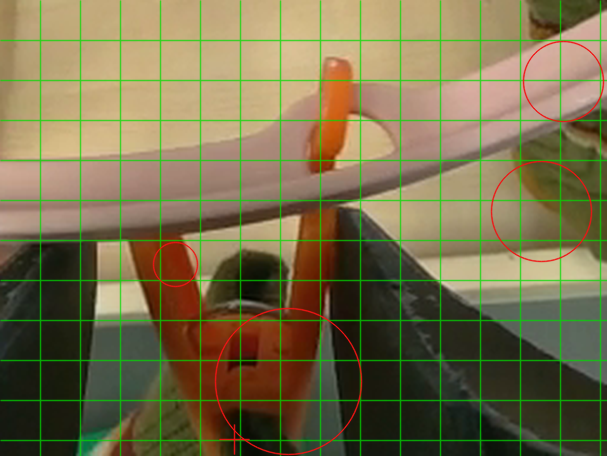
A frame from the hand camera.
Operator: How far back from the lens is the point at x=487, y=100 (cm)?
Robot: about 11.9 centimetres
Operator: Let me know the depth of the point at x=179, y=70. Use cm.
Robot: about 53.7 centimetres
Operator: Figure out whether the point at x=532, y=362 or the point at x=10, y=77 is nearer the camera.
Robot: the point at x=532, y=362
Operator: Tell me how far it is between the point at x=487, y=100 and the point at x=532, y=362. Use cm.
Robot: about 3.9 centimetres
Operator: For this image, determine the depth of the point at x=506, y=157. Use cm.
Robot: about 49.5 centimetres
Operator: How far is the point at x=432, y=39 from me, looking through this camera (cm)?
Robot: about 51.4 centimetres
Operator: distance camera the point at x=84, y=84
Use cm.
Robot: about 54.5 centimetres
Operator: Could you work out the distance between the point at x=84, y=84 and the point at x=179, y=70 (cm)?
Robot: about 6.0 centimetres
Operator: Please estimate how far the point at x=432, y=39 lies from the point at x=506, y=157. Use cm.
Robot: about 7.8 centimetres
